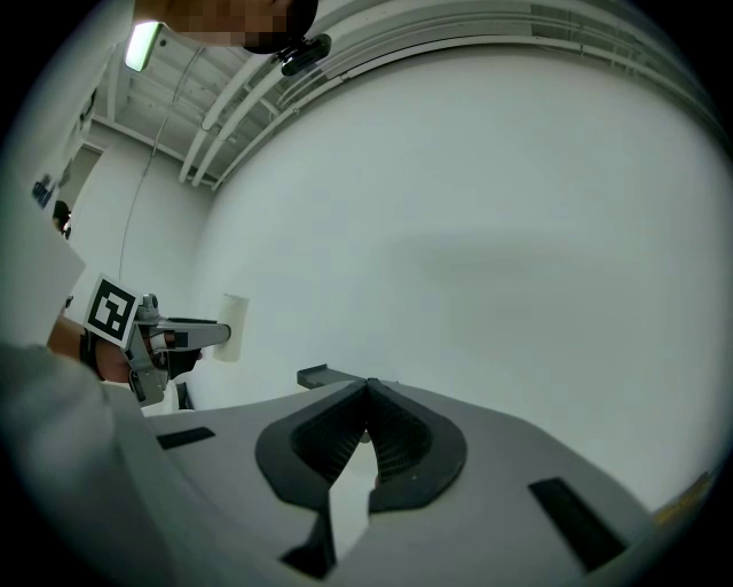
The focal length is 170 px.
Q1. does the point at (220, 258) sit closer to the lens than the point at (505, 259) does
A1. No

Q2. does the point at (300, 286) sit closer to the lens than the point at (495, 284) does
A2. No

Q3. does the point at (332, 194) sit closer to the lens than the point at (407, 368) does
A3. No

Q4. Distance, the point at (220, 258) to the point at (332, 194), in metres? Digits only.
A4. 0.856

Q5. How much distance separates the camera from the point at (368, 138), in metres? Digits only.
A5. 0.433

